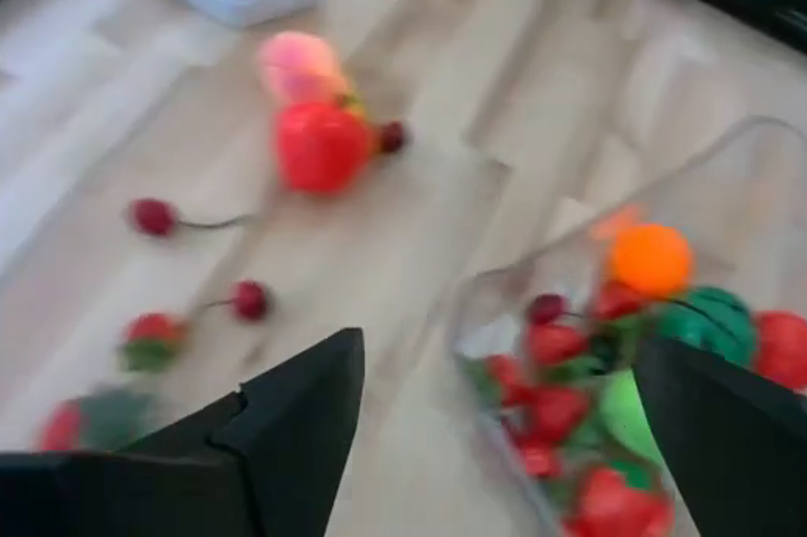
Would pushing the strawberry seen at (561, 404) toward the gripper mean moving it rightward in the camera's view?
no
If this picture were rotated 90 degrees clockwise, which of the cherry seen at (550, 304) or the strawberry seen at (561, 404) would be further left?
the strawberry
